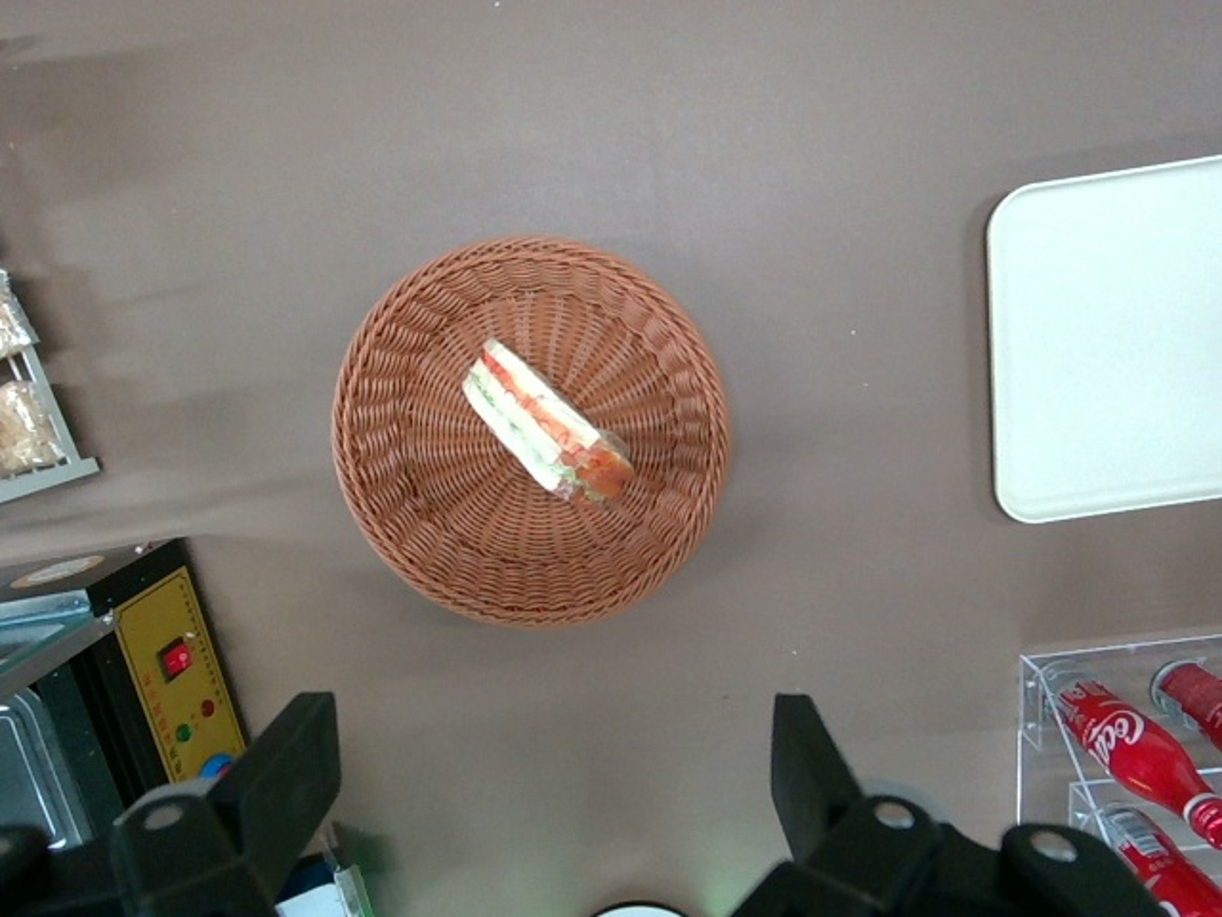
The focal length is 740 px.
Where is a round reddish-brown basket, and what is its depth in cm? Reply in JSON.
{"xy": [411, 514], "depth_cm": 59.4}
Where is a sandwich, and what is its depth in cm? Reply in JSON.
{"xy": [550, 423], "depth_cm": 48.9}
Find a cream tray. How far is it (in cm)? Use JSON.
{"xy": [1116, 344], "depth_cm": 57.6}
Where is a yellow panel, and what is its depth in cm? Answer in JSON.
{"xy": [172, 658], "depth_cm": 57.4}
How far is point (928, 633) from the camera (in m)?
0.636
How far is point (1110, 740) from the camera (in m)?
0.548
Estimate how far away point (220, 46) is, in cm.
53.6
